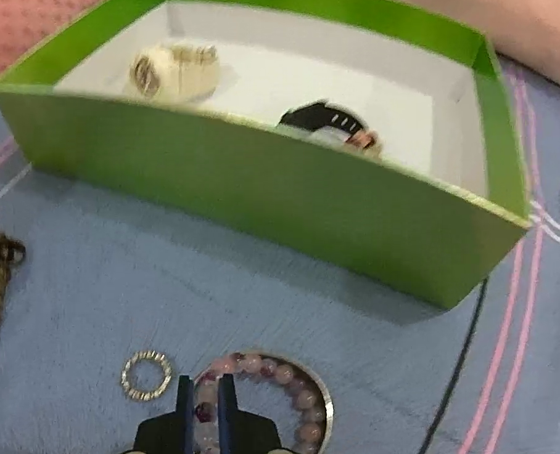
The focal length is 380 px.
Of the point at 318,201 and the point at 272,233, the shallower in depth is the point at 318,201.
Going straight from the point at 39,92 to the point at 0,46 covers eight inches.
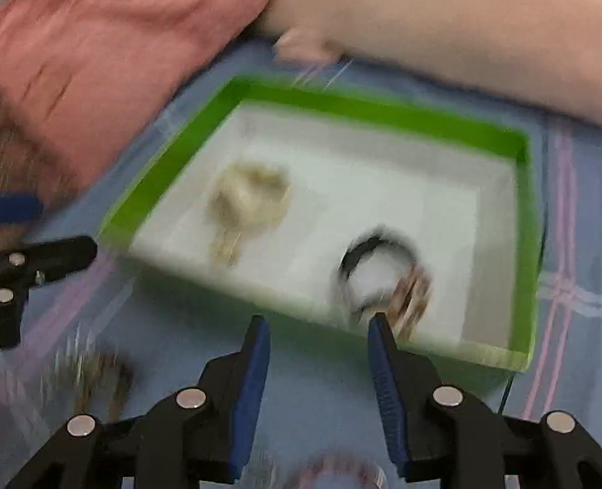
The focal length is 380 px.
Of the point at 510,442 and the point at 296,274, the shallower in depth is the point at 510,442.
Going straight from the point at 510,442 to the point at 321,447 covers seven inches.
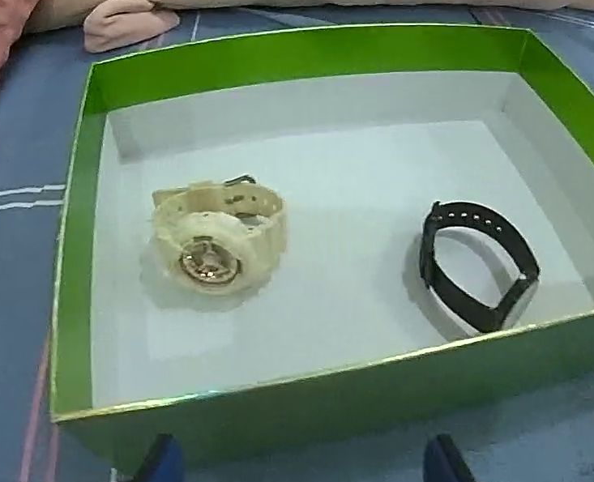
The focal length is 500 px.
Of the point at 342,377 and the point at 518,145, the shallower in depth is the point at 342,377.
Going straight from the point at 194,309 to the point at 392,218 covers five inches.
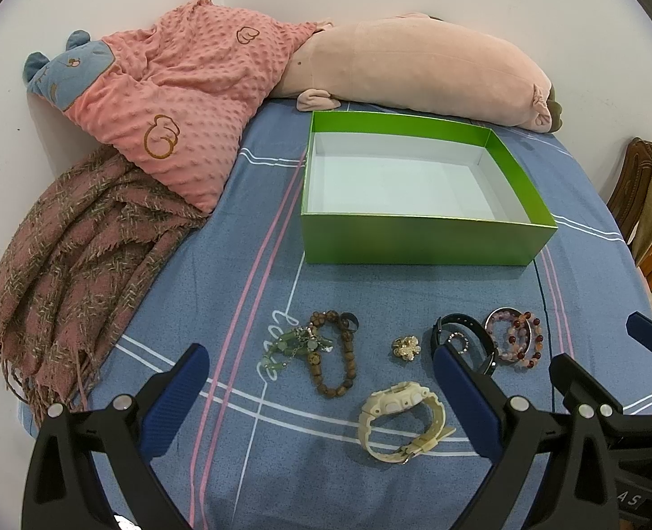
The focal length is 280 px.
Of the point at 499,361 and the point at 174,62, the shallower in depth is the point at 499,361.
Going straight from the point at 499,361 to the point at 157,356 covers thirteen inches.
